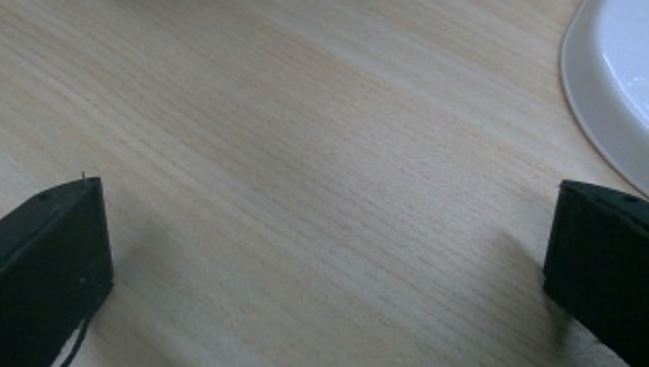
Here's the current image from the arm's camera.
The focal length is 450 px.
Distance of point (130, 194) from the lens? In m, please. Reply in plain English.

It's about 0.103 m away.

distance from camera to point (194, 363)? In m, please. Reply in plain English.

About 0.089 m.

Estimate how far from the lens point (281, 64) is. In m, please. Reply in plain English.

Its depth is about 0.121 m.

